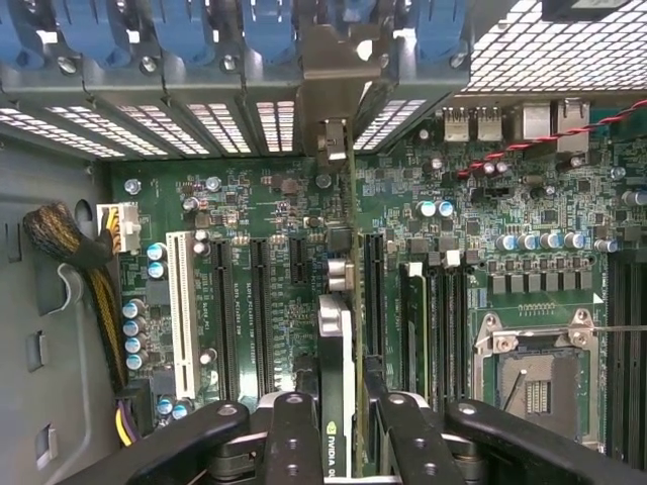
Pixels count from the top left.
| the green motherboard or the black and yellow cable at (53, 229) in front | black and yellow cable |
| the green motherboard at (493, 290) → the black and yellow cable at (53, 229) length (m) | 0.212 |
